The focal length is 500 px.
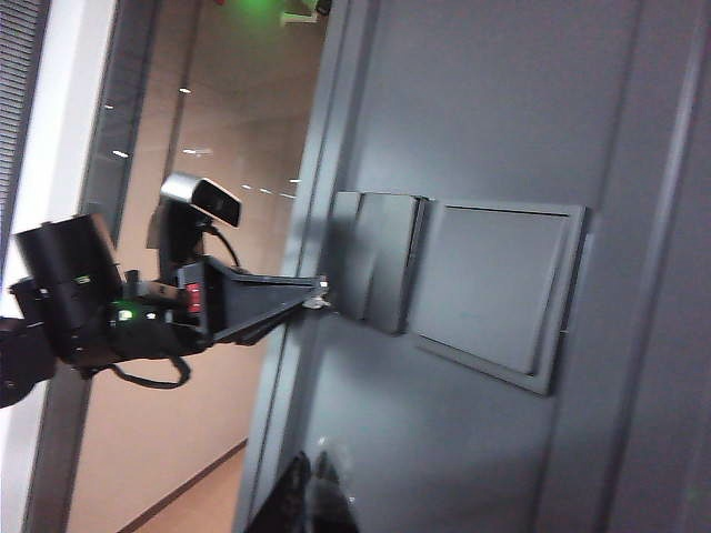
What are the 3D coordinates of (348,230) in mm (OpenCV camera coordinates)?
(-10, -25, 359)

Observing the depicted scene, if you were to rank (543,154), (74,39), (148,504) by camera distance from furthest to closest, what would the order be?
1. (148,504)
2. (74,39)
3. (543,154)

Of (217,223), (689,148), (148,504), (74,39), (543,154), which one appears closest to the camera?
(689,148)

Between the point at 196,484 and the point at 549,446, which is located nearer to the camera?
the point at 549,446

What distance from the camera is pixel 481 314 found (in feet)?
0.86

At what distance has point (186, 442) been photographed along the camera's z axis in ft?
6.04

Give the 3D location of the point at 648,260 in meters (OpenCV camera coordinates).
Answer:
(0.116, -0.002, 0.206)

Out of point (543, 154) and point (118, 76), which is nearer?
point (543, 154)

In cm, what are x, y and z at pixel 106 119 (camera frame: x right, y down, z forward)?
(-66.1, -37.7, 131.3)

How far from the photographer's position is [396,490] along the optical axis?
29.9 centimetres

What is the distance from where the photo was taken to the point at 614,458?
0.21 m

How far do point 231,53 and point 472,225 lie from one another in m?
1.80

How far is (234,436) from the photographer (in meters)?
2.13

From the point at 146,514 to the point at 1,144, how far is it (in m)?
1.24

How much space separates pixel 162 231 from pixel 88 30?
1143mm

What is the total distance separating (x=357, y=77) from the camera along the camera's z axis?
14.40 inches

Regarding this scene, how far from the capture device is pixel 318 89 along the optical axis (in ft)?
1.29

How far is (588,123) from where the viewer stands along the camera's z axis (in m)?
0.24

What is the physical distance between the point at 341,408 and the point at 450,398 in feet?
0.31

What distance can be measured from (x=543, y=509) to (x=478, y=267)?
118 mm

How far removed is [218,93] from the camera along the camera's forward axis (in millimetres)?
1806

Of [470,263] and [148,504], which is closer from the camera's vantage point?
[470,263]

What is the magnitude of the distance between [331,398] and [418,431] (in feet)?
0.27
